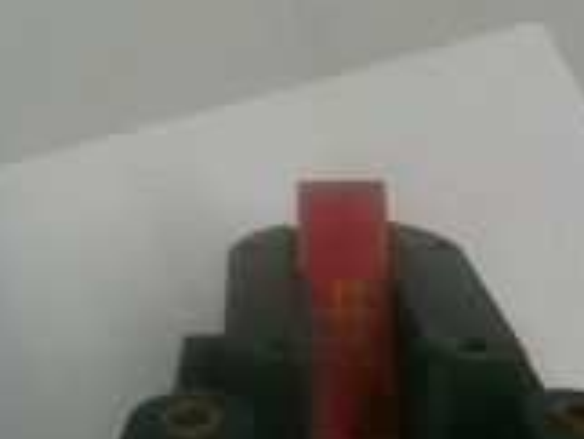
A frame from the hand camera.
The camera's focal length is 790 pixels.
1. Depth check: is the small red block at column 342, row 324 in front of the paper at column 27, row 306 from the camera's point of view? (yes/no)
yes
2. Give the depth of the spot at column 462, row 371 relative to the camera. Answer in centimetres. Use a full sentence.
From where the picture was taken, the spot at column 462, row 371 is about 7.5 centimetres away.
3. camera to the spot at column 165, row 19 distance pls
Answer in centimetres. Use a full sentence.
The estimated depth of the spot at column 165, row 19 from the camera is 15.2 centimetres.
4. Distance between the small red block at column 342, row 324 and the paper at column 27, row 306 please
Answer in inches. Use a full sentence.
The Euclidean distance from the small red block at column 342, row 324 to the paper at column 27, row 306 measures 2.3 inches.
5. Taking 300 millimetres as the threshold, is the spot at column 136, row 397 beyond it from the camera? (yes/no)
no
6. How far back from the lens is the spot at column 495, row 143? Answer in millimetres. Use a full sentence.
The camera is separated from the spot at column 495, row 143 by 149 millimetres.
